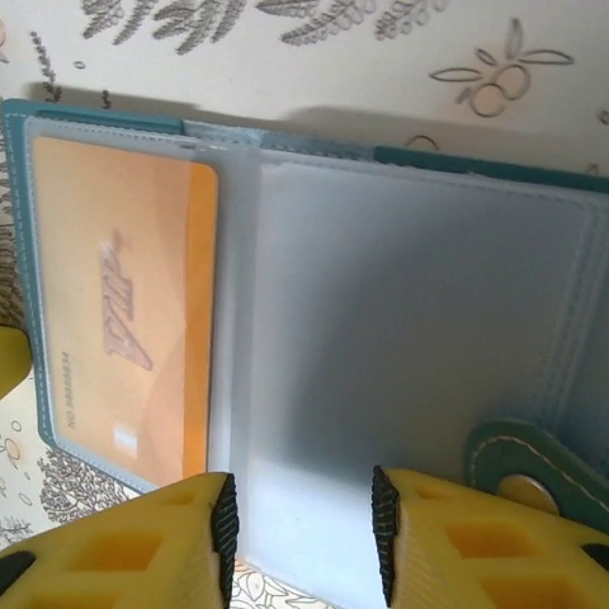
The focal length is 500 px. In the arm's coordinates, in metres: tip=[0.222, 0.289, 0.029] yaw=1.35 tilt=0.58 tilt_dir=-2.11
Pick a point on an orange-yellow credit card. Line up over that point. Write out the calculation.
Orange-yellow credit card: at (124, 218)
Spot straight below the gripper: (340, 456)
Error right in the picture ≈ -0.051 m
Error up in the picture ≈ 0.049 m
Picture right, in the arm's axes = (cos(yaw), sin(yaw)) = (cos(1.35), sin(1.35)) = (0.219, 0.976)
Picture up, in the arm's axes = (-sin(yaw), cos(yaw)) = (-0.976, 0.219)
Move = error right × picture right + error up × picture up = -0.051 × (0.219, 0.976) + 0.049 × (-0.976, 0.219) = (-0.059, -0.039) m
Target = tip + move = (0.222, 0.289) + (-0.059, -0.039) = (0.163, 0.250) m
Length of the move = √((-0.059)² + (-0.039)²) = 0.071 m
Lined up before moving (within 0.02 m)? 0.071 ≥ 0.02, so no
